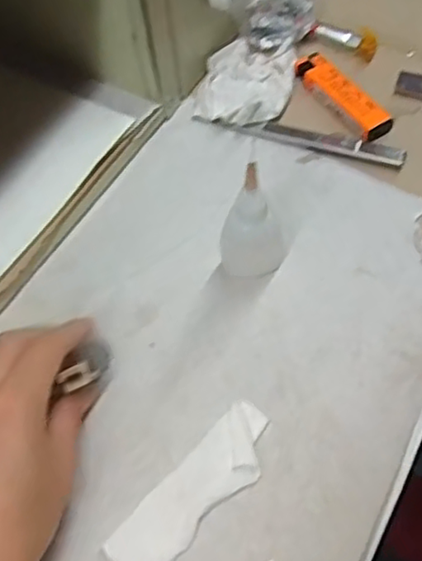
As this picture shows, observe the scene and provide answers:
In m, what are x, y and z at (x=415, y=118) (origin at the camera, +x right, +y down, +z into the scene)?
(0.138, -0.110, 0.433)

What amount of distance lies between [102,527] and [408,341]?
178mm

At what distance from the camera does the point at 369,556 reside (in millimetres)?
300

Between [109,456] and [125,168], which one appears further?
[125,168]

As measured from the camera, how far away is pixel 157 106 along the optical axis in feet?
1.388

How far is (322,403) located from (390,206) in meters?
0.132

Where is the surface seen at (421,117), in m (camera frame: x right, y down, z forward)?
(0.142, -0.110, 0.434)

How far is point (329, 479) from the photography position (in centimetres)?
31.2

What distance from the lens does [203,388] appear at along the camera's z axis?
346 millimetres

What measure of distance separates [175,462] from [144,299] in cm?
9.3

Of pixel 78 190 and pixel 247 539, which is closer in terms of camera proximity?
pixel 247 539

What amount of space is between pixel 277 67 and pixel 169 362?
22.6 centimetres

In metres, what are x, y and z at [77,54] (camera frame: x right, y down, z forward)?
(-0.089, -0.150, 0.437)

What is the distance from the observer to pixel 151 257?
388 mm

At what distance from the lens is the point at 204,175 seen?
1.348ft

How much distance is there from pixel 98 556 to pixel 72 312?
0.414 feet

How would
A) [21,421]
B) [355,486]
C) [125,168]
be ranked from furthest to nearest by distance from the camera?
[125,168]
[355,486]
[21,421]

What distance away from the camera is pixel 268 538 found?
0.303 meters

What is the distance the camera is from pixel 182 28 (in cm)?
40.9

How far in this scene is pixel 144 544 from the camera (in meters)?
0.305

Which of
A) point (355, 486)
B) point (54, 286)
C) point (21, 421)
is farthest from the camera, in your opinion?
point (54, 286)

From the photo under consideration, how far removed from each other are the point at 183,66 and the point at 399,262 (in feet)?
0.627

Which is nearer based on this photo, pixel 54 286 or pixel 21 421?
pixel 21 421
